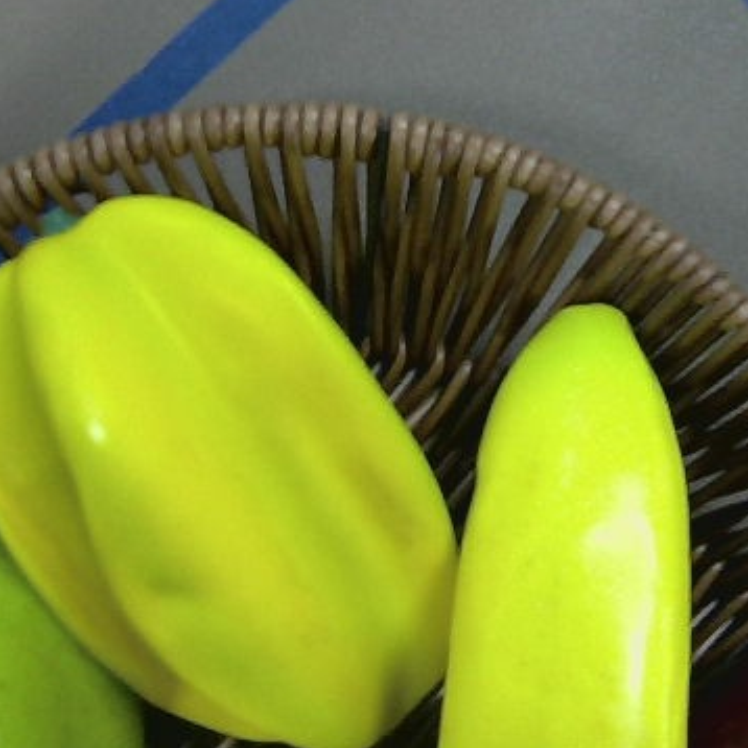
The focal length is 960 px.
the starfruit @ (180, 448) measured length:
0.091 meters
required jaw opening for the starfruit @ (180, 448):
0.061 meters
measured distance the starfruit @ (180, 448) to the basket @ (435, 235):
0.071 meters
